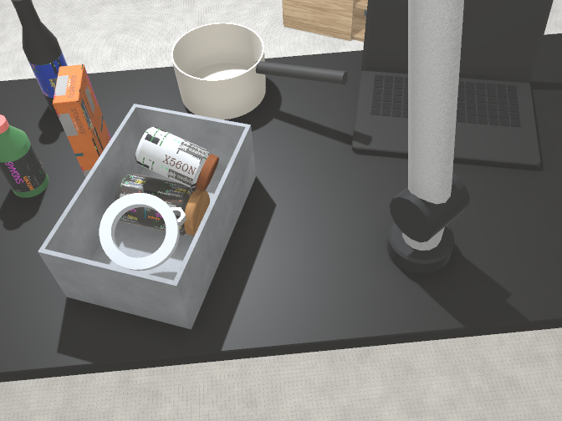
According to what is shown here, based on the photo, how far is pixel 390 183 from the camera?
3.277ft

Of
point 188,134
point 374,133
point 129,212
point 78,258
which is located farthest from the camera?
point 374,133

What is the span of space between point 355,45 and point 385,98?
1.21 meters

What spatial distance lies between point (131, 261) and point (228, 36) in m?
0.54

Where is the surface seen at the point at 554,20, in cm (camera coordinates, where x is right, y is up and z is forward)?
(105.1, 73.2, 229.2)

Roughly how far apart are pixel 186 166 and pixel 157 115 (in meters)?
0.14

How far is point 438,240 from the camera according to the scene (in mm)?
866

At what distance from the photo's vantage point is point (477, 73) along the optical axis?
3.697ft

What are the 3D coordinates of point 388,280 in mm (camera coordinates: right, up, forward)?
(159, -104, 883)

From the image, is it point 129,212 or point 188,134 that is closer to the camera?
point 129,212

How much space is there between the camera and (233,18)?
2.38 m

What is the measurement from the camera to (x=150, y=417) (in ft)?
4.60

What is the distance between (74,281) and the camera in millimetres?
832

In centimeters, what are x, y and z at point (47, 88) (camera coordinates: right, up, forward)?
(-42.7, 22.4, 108.6)

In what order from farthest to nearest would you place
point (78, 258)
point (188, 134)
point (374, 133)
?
point (374, 133), point (188, 134), point (78, 258)

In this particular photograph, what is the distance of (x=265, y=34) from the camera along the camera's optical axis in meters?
2.30

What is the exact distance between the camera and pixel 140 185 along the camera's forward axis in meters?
0.91

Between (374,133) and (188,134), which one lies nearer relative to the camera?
(188,134)

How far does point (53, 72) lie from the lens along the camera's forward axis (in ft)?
3.48

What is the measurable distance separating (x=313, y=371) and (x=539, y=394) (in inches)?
20.97

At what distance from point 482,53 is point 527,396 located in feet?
2.67

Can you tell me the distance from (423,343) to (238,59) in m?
0.83
